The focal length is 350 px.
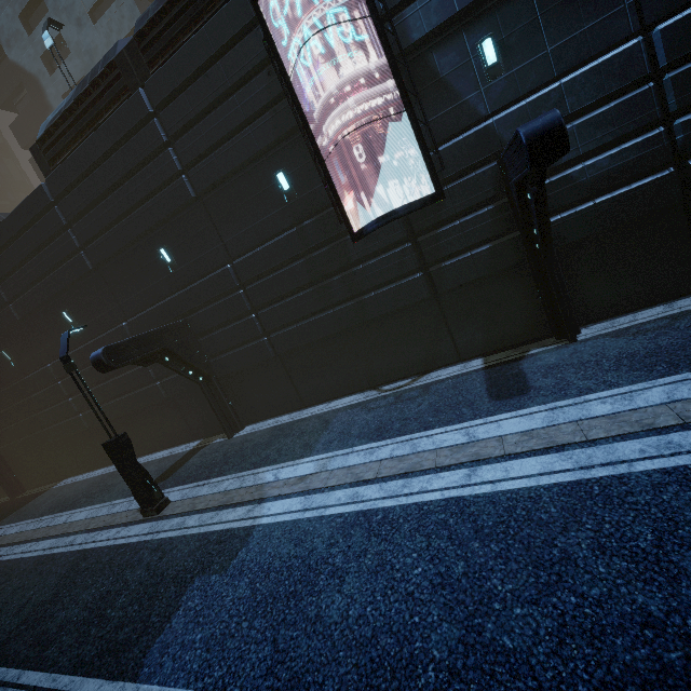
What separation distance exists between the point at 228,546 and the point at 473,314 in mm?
8594

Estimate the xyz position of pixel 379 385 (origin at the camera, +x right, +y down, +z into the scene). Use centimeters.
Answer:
(118, 141, 1202)

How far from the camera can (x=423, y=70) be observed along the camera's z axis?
8758 millimetres

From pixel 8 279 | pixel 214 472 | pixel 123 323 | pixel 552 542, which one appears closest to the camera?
pixel 552 542

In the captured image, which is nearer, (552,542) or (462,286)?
(552,542)

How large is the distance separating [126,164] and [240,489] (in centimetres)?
1147

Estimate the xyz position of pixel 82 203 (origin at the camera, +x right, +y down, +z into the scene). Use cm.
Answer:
(-991, -535, 1302)

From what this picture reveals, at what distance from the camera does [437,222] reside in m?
9.62

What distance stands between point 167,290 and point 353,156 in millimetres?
8607

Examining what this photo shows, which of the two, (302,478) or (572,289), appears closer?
(302,478)

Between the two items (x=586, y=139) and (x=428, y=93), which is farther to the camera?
(x=428, y=93)

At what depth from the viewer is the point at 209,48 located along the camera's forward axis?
9.91 metres

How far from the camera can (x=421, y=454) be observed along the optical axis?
707 cm

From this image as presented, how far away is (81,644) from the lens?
6.11 meters

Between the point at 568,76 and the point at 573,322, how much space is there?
18.8ft

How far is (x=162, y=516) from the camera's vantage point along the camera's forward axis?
379 inches

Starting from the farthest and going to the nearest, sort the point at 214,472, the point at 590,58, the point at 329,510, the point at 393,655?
the point at 214,472
the point at 590,58
the point at 329,510
the point at 393,655

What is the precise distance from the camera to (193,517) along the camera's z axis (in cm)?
878

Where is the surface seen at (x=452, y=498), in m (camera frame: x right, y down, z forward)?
(1.74, 2.47, 5.59)

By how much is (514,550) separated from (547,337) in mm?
7187

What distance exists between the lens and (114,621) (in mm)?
6293

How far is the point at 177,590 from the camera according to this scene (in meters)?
6.37

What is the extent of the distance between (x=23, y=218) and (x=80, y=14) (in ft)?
74.8
